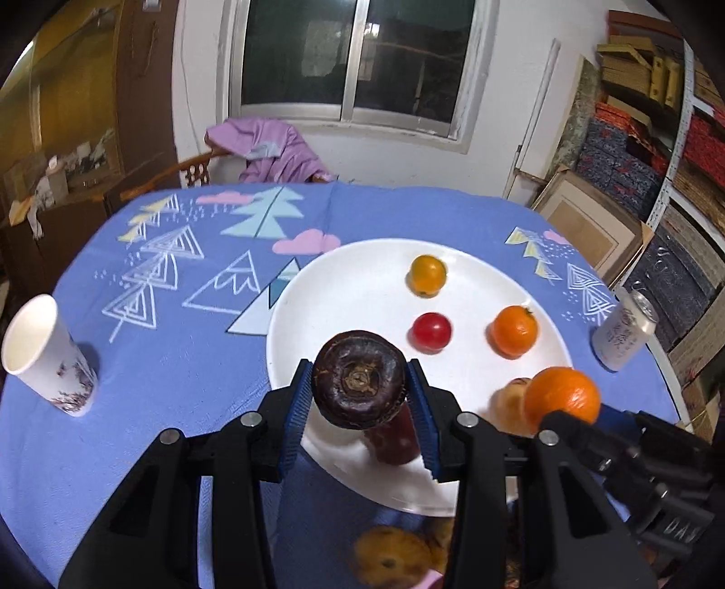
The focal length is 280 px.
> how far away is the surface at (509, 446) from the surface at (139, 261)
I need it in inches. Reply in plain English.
Approximately 15.3in.
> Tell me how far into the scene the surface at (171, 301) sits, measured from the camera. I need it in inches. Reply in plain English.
Maybe 9.2in.
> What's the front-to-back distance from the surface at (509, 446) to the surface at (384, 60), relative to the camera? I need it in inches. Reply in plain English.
The surface at (384, 60) is farther by 33.7in.
